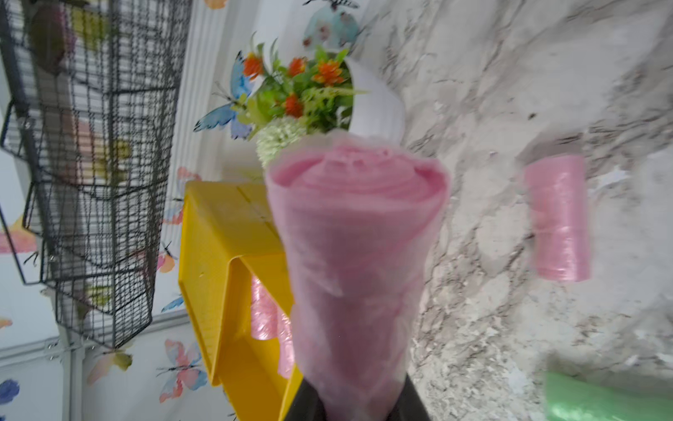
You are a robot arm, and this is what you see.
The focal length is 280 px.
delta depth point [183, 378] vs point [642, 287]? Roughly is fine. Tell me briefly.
53 cm behind.
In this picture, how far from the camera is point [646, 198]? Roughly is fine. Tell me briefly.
The depth is 22 cm.
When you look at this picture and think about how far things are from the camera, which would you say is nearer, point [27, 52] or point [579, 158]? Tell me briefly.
Point [579, 158] is the nearer one.
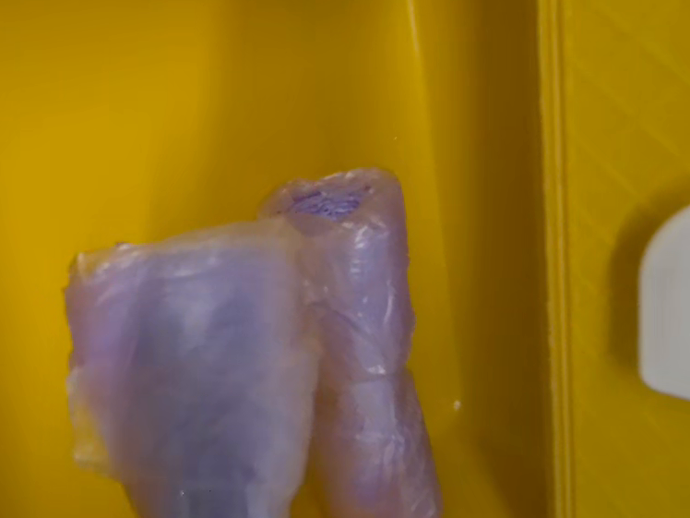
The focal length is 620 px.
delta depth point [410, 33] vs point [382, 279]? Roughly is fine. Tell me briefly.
4 cm behind.
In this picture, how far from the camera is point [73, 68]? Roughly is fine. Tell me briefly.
The depth is 13 cm.
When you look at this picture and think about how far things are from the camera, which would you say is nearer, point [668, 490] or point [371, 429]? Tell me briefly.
Point [668, 490] is the nearer one.
